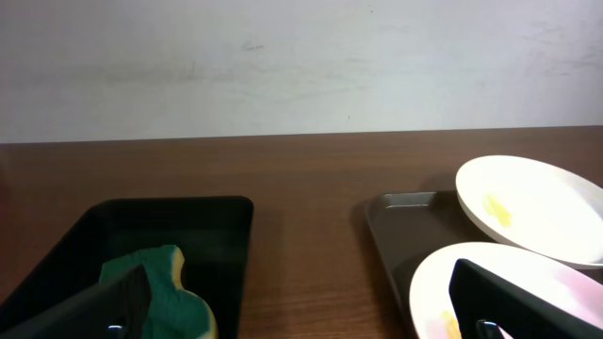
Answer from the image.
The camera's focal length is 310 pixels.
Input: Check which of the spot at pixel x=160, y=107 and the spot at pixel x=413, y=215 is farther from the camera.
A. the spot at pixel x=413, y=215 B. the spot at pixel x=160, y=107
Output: B.
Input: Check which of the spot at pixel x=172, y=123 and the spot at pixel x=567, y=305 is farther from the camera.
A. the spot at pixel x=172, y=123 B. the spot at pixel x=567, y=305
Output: A.
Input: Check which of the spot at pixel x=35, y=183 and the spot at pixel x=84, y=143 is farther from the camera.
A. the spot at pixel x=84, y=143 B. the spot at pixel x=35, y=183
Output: A.
